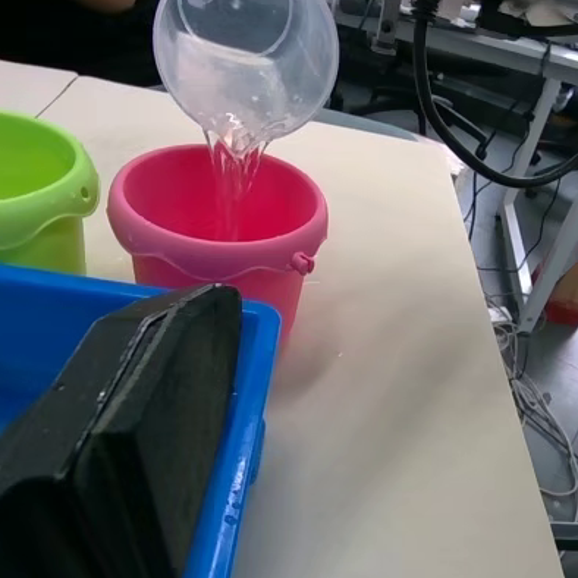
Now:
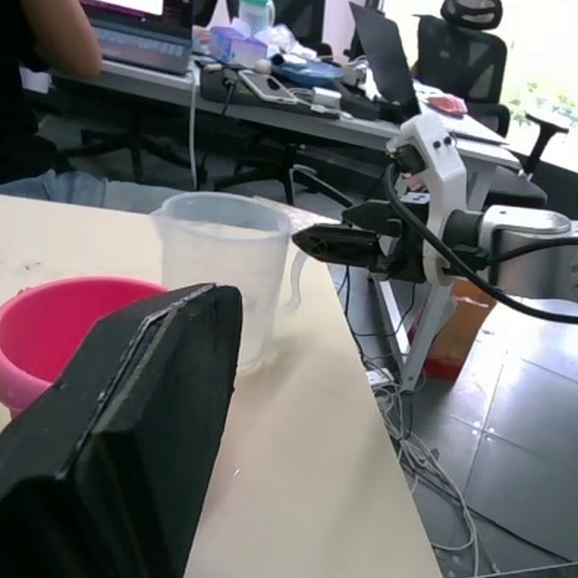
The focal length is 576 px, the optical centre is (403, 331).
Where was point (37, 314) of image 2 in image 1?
[161, 175]
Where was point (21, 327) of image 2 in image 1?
[145, 182]
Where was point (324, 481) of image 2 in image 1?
[426, 377]
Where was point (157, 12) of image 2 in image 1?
out of view
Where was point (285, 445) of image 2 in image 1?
[390, 338]
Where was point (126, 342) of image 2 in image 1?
on the gripper
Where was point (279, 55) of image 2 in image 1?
out of view
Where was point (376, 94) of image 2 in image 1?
hidden
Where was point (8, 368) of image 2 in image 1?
[128, 214]
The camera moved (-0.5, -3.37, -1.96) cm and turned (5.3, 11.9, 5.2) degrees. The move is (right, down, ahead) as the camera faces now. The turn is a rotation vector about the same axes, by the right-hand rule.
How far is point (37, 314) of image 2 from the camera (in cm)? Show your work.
In image 1: (161, 175)
Lens distortion: small
With the camera's turn undone = (161, 175) rotated by (-5.3, -11.9, -5.2) degrees = (-1, 246)
Parallax in y = 246 - 314 = -68 px
Pixels from centre = 246 - 331 = -85 px
Depth = (focal length · move down - pixels from centre · move ahead) / parallax = (576 · (-3.37) - (-85) · (-1.96)) / (-68) = (-1941.12 - 166.6) / (-68) = -2107.72 / (-68) = 31.0 cm
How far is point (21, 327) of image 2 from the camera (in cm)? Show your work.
In image 1: (145, 182)
Lens distortion: small
With the camera's turn undone = (145, 182) rotated by (-5.3, -11.9, -5.2) degrees = (-21, 255)
Parallax in y = 255 - 327 = -72 px
Pixels from centre = 255 - 331 = -76 px
Depth = (focal length · move down - pixels from centre · move ahead) / parallax = (576 · (-3.37) - (-76) · (-1.96)) / (-72) = (-1941.12 - 148.96) / (-72) = -2090.08 / (-72) = 29.0 cm
